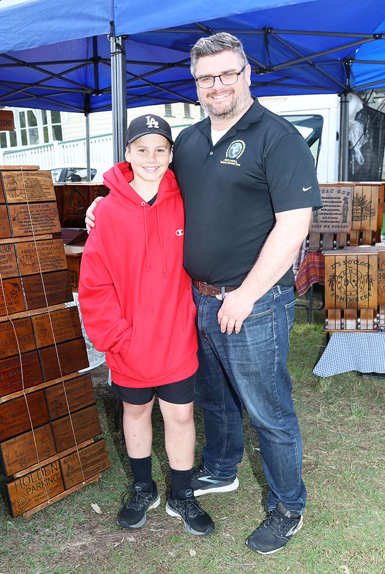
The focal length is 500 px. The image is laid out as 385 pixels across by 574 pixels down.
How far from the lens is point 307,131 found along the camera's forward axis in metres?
7.72

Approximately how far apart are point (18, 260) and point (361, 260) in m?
2.54

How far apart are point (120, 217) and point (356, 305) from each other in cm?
240

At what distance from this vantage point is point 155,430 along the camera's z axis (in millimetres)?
3262

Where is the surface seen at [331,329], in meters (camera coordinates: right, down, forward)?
(1.06, 0.33, 3.83)

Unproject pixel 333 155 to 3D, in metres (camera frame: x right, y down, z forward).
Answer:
(2.09, -1.96, 7.48)

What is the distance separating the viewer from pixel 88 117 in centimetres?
708

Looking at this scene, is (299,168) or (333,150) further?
(333,150)

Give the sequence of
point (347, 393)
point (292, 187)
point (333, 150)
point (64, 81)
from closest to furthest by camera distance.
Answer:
point (292, 187) → point (347, 393) → point (64, 81) → point (333, 150)

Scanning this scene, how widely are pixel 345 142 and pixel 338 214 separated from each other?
228 centimetres

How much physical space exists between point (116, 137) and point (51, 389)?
4.46ft

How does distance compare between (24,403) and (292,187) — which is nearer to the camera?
(292,187)

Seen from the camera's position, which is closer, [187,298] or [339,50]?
[187,298]

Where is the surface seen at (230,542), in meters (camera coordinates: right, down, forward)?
(0.17, 1.14, 2.25)

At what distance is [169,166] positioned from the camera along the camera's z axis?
2270mm

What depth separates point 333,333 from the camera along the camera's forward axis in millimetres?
4023

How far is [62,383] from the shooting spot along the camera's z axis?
2.53 meters

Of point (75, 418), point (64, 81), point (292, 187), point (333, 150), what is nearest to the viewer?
point (292, 187)

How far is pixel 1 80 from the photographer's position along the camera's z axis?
219 inches

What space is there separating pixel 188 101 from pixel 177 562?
566cm

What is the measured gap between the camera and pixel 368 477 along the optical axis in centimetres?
273

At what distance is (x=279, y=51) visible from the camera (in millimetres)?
4930

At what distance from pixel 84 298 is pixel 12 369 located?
58 centimetres
